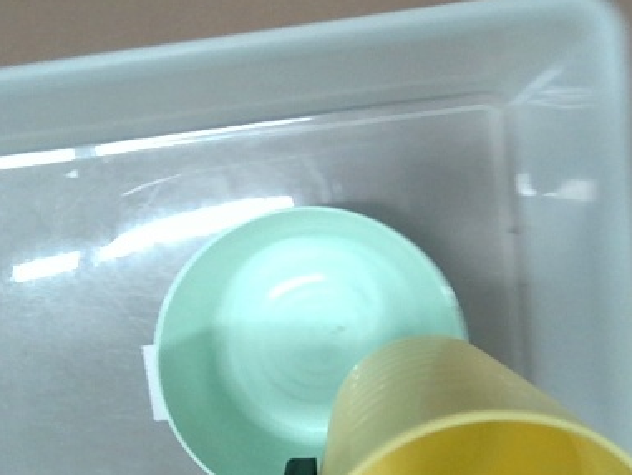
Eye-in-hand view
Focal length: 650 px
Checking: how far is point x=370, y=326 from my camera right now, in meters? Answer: 0.284 m
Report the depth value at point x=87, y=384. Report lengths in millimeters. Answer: 298 mm
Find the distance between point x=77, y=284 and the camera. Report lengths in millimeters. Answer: 296 mm
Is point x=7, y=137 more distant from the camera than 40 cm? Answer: No
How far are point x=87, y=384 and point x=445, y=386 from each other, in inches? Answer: 8.2 in
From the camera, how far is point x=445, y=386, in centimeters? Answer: 14.3 cm
